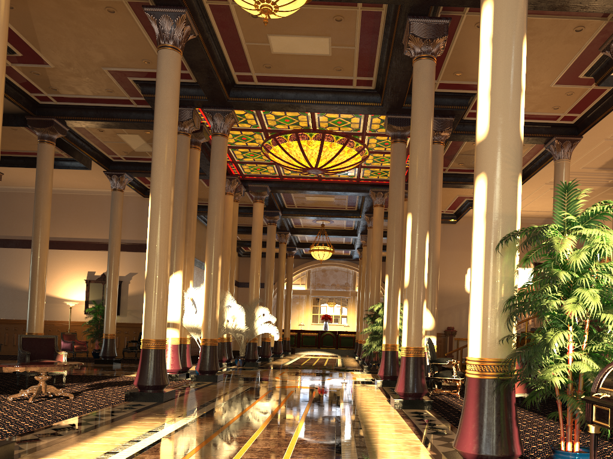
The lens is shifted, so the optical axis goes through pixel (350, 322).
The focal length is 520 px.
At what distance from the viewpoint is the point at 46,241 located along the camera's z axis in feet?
39.7

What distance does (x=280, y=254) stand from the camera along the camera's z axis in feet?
80.1

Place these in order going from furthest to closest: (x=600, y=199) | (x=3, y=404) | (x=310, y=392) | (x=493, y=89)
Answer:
1. (x=600, y=199)
2. (x=310, y=392)
3. (x=3, y=404)
4. (x=493, y=89)

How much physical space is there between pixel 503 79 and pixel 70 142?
13.3 metres

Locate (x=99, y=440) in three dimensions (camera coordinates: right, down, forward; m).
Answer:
(-2.31, 1.12, 4.88)

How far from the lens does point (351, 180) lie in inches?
663

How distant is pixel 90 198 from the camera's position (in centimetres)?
1961

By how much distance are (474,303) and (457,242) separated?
62.2 feet

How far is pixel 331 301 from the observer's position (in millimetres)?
33176

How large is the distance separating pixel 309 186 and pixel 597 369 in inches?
597

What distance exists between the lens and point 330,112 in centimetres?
1127

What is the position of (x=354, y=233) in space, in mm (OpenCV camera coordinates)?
(257, -4264, 24981)

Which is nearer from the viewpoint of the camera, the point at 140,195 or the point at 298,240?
the point at 140,195

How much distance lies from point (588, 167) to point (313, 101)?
915cm

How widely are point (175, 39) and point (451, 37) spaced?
4.52 metres

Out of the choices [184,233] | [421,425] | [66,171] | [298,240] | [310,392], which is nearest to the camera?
[421,425]

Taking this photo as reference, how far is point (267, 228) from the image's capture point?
2038cm

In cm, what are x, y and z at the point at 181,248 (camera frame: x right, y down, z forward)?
(-362, -160, 1130)

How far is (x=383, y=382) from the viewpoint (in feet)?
36.4

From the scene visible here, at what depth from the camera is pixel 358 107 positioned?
36.0 ft

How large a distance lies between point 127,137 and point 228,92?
461cm

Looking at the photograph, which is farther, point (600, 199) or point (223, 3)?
point (600, 199)

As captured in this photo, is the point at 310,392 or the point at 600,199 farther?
the point at 600,199
